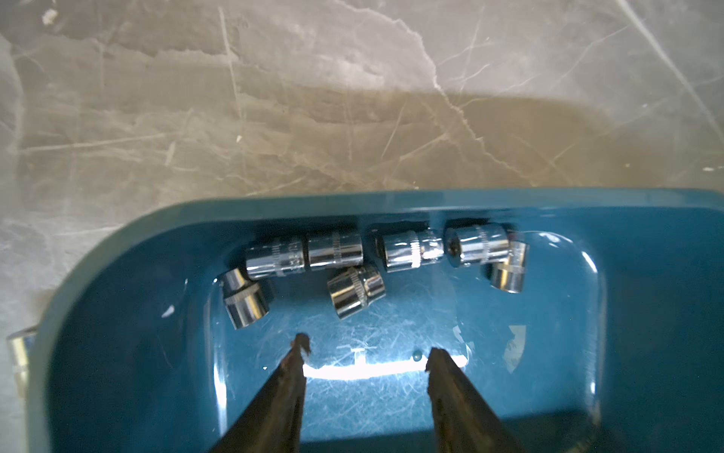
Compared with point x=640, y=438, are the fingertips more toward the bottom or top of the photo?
The fingertips are closer to the top edge than point x=640, y=438.
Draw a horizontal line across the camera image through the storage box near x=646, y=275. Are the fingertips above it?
No.
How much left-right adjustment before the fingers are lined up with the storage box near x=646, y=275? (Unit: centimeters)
14.4 centimeters to the right or so.
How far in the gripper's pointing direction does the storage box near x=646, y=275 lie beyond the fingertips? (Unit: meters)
Around 0.040 meters forward.
